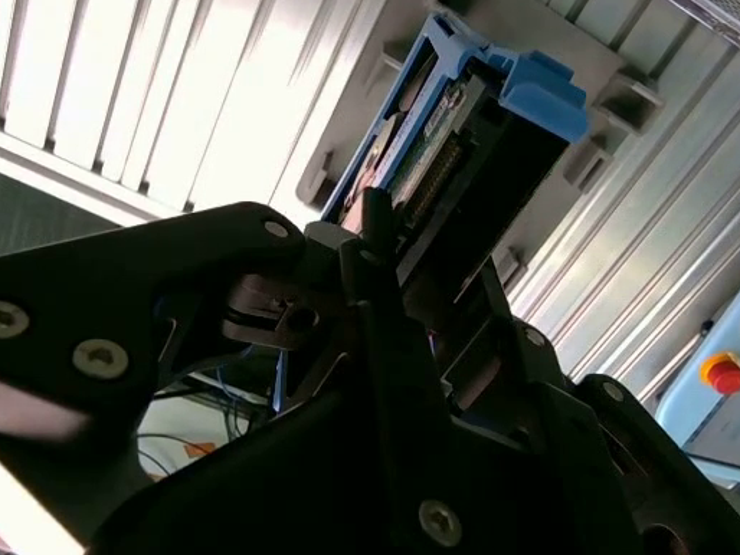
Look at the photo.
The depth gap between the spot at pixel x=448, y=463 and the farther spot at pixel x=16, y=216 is 132.4 cm.
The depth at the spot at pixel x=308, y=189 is 46.0 cm.
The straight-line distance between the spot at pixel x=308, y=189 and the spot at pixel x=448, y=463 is 40.1 cm.
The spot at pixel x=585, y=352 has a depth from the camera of 54.7 cm.
